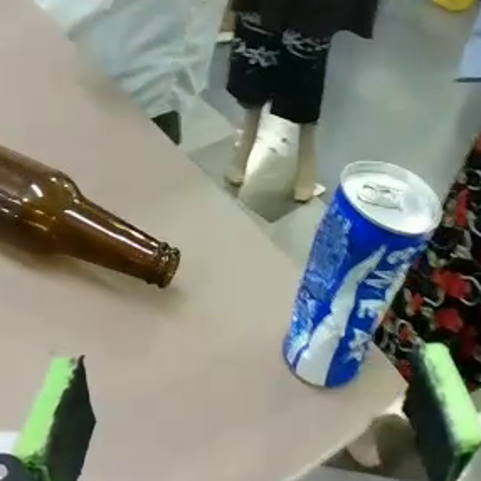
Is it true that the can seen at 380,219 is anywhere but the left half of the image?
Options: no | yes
yes
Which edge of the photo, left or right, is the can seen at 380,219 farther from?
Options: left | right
left
